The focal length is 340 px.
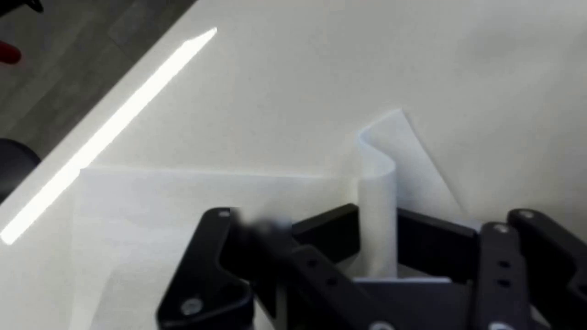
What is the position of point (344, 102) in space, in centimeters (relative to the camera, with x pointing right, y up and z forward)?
(2.2, 2.9, 15.3)

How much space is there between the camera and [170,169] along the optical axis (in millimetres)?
159

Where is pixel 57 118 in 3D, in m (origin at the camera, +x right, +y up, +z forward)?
(-0.799, 0.160, 1.126)

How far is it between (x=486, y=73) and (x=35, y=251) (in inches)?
8.95

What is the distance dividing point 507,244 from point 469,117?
6.8cm

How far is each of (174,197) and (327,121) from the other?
8.0 centimetres

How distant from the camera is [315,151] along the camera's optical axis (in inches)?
6.06

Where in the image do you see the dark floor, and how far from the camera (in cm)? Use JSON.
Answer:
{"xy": [101, 64], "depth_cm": 111.5}

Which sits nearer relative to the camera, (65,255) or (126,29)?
(65,255)

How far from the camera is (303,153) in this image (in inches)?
6.07

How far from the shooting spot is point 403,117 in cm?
15.1

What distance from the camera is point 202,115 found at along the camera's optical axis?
0.520ft

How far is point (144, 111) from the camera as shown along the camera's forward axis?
0.528 ft

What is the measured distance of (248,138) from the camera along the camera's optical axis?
0.514ft

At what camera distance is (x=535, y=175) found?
146 millimetres

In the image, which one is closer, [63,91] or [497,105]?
[497,105]

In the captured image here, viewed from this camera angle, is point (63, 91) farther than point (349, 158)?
Yes

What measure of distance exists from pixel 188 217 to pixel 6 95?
1373mm
